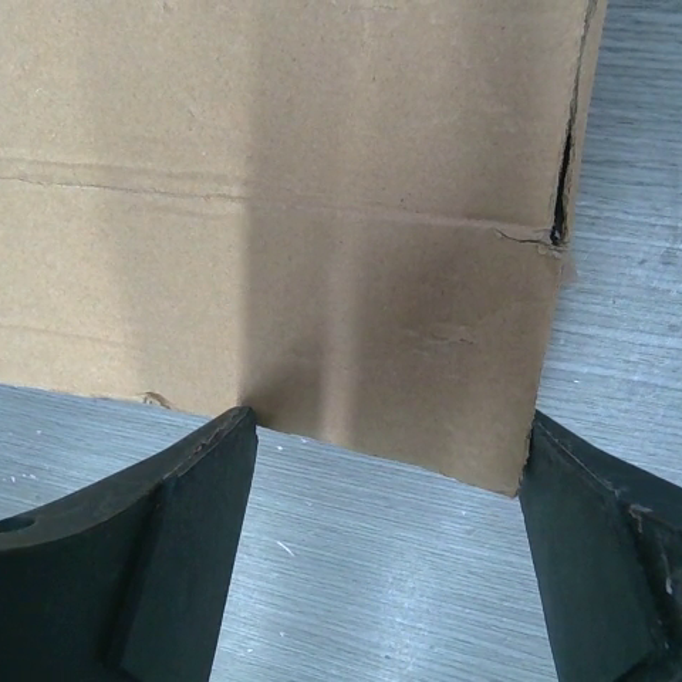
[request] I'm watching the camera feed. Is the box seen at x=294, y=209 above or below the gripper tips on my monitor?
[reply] Above.
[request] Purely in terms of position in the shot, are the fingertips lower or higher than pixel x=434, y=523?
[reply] Higher.
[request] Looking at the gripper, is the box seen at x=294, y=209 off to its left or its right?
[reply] Left!
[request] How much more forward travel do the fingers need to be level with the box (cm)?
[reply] 2.1 cm forward.
